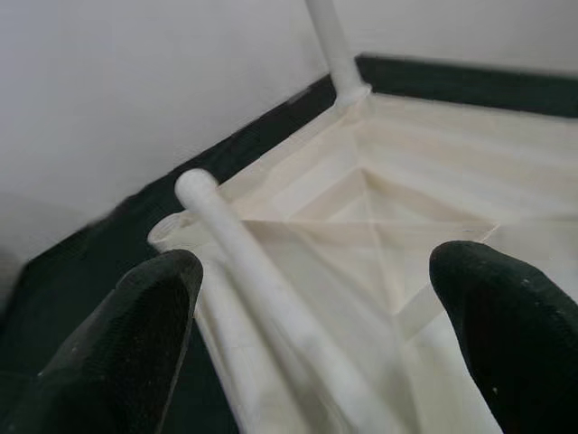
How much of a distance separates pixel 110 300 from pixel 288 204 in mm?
336

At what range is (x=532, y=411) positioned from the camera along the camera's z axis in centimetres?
6.5

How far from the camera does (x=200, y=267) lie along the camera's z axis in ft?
0.343

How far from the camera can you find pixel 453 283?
0.090 meters

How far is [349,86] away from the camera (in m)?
0.484

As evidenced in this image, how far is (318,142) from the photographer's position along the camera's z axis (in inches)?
18.68

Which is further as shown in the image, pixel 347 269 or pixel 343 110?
pixel 343 110

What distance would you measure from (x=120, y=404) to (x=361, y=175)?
1.183 ft

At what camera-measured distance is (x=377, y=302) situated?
0.267 meters

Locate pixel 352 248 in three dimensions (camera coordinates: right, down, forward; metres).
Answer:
(0.052, 0.030, 0.319)

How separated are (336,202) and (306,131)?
0.164 metres

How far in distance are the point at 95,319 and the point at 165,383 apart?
0.070 ft

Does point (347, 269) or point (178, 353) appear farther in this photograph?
point (347, 269)

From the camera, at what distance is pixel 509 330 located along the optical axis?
0.229 ft

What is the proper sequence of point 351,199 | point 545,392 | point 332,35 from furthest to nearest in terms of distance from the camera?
1. point 332,35
2. point 351,199
3. point 545,392

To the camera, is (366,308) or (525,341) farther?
(366,308)

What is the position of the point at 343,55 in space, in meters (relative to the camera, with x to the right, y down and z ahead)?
(0.065, -0.200, 0.465)

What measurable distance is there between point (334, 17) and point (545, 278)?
0.445 m

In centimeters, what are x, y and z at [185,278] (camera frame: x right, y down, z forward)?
(-2.6, 1.6, 9.1)

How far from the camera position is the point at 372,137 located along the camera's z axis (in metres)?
0.463

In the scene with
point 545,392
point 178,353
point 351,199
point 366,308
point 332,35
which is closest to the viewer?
point 545,392

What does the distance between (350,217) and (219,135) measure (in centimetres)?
43.5

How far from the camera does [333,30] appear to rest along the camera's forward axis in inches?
17.55
